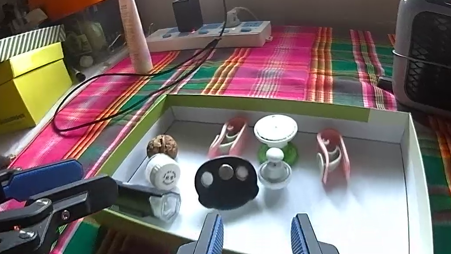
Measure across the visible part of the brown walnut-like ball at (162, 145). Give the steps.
Real size ≈ 2.8 cm
Edge pixels: (147, 145), (178, 147)
Apparent size = √((178 - 147)² + (147 - 145)²) = 31 px
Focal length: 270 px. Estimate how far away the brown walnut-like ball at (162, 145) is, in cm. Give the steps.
Depth = focal length · real size / apparent size = 270 · 2.8 / 31 = 24.4 cm
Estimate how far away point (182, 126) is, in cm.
28.3
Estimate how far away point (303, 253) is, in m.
0.092
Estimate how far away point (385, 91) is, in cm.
29.3
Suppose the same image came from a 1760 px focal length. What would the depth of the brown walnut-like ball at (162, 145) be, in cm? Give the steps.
Depth = focal length · real size / apparent size = 1760 · 2.8 / 31 = 159.0 cm
